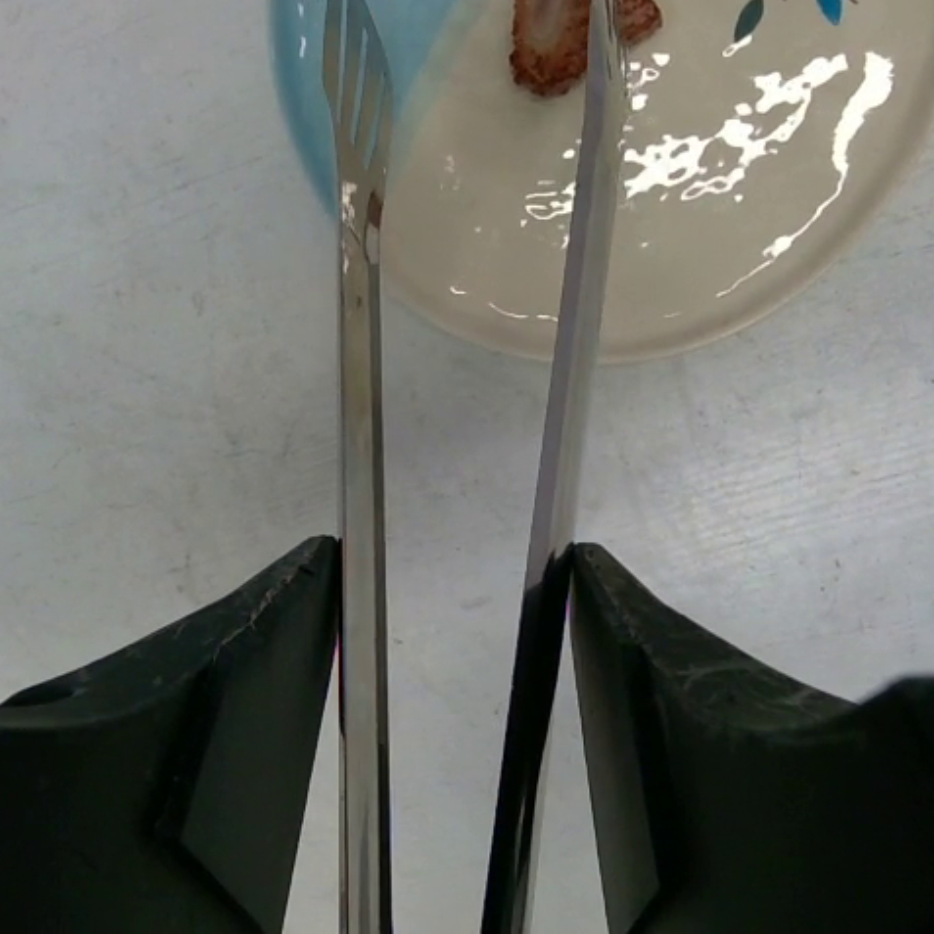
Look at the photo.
[request] What advance is still needed to bring the fingertips level with the plate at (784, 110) (cm)?
[reply] 15.3
[request] How far does the plate sit to either side of the jaws (cm)? Positive means left.
[reply] -9.7
